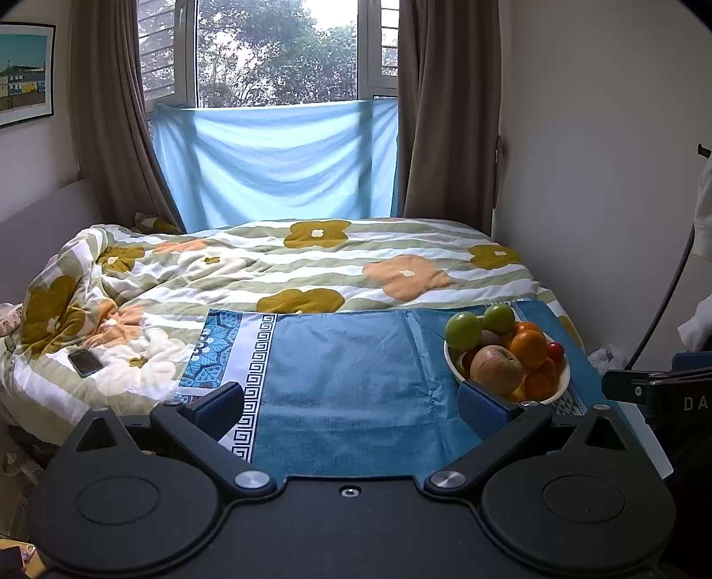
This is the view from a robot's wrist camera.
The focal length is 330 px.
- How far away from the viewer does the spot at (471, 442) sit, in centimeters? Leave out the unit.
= 36.2
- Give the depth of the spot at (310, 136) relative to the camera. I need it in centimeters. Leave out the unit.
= 155.8
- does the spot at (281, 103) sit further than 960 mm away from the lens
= Yes.
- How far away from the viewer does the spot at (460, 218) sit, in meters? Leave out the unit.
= 1.686
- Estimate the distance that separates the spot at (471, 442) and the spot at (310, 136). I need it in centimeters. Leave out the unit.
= 163.4
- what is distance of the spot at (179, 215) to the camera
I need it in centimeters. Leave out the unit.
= 164.9
